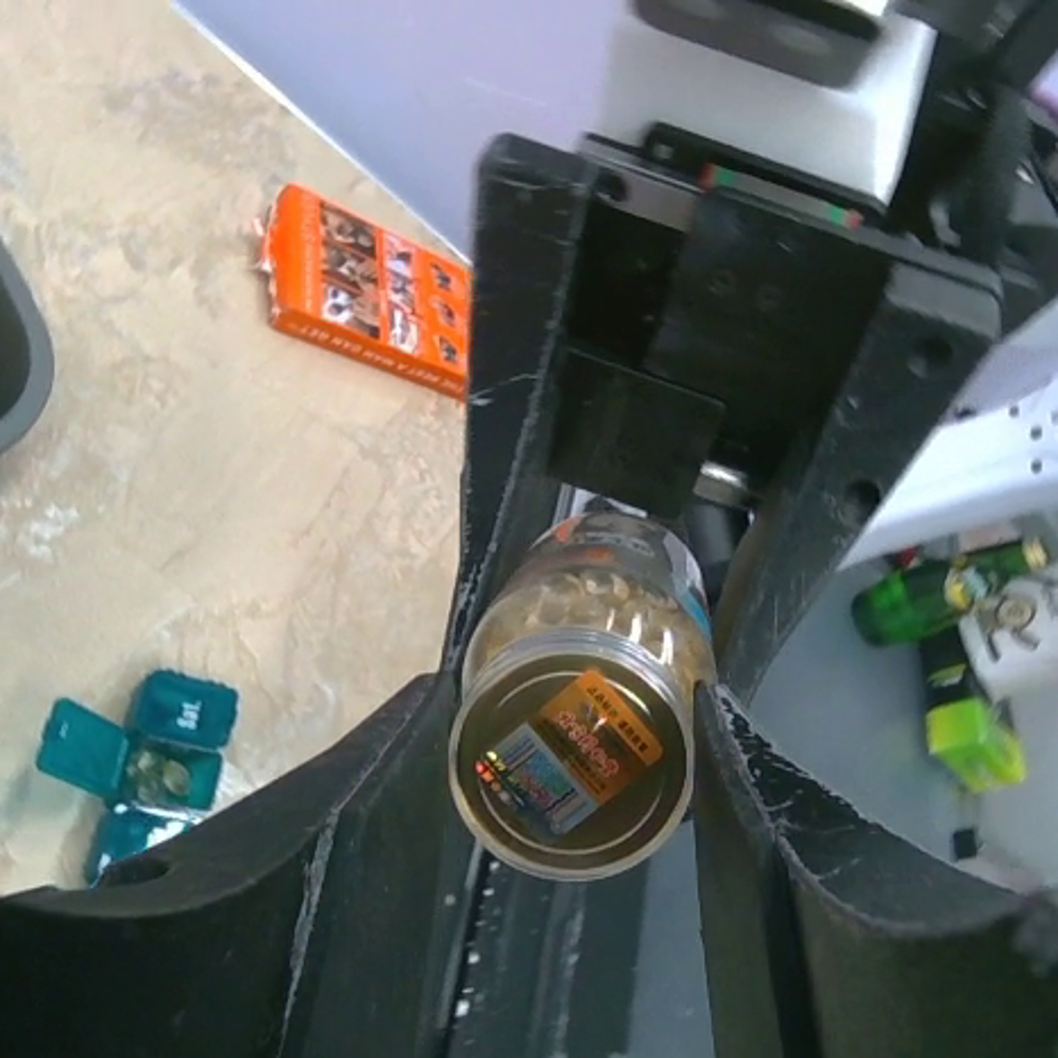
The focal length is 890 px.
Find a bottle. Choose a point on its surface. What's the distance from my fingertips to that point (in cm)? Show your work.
Where the fingertips would meet: pixel (570, 697), depth ≈ 14.8 cm
Bottle: pixel (925, 599), depth ≈ 85.7 cm
Forward = object depth − fingertip depth = 85.7 − 14.8 = 70.9 cm
Right of the fingertips ≈ 30.6 cm
Down from the fingertips ≈ 2.3 cm
Straight-line distance = √(forward² + right² + down²) = √(70.9² + 30.6² + 2.3²) = 77.3 cm
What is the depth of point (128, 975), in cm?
4.0
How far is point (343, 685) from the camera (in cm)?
46.0
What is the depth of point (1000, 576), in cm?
81.6
